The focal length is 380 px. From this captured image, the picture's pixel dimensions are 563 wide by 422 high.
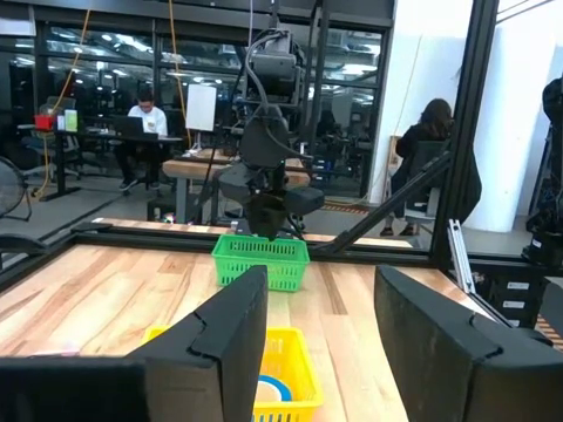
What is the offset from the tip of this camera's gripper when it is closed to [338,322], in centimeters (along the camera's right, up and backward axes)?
(6.8, -13.8, -42.4)

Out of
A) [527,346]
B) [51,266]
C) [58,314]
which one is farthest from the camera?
[51,266]

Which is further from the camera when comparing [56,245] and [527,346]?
[56,245]

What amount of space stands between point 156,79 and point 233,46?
1038 millimetres

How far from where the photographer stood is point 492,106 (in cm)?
373.1

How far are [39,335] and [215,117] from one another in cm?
186.3

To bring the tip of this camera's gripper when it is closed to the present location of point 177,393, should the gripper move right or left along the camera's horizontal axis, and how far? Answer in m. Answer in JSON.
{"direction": "left", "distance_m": 0.024}

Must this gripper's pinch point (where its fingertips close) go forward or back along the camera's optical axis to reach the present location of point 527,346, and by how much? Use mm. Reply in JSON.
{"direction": "back", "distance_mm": 48}

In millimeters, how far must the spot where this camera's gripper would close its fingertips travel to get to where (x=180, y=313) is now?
452

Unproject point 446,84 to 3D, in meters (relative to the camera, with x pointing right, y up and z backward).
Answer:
(1.930, 1.477, -4.404)

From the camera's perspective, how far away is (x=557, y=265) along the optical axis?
0.779m

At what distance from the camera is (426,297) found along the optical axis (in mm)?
82

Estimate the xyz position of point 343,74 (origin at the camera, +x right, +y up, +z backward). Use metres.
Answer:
(0.743, 1.648, -4.578)

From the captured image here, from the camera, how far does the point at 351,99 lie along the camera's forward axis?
4.575m

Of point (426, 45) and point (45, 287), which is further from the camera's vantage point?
point (426, 45)

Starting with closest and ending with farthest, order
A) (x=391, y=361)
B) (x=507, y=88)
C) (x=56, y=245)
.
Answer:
(x=391, y=361) < (x=56, y=245) < (x=507, y=88)

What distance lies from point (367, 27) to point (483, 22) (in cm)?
430.1

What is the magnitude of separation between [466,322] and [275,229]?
0.536m

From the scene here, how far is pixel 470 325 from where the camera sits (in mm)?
68

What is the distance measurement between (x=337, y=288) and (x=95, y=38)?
507.3cm

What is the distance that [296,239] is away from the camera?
69.4cm

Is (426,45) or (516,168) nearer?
(516,168)

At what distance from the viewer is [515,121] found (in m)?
3.645

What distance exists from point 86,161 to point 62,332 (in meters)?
4.625

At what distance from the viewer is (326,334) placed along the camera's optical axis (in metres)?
0.499

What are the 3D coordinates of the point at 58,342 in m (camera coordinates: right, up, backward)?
(-0.255, -0.150, -0.433)

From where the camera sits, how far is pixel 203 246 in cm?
76.1
